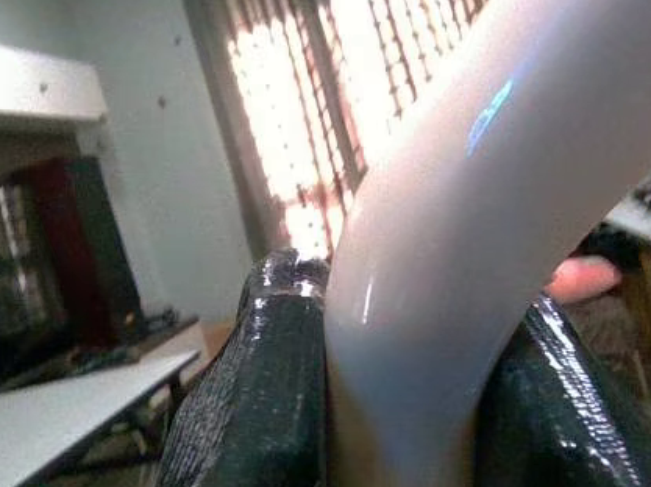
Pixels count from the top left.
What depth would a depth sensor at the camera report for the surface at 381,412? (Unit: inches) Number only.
2.7
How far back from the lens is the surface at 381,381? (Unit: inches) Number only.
2.7
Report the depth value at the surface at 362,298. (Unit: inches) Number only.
2.6
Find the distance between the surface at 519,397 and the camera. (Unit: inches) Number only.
2.5
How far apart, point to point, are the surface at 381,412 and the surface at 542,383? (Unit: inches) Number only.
0.7
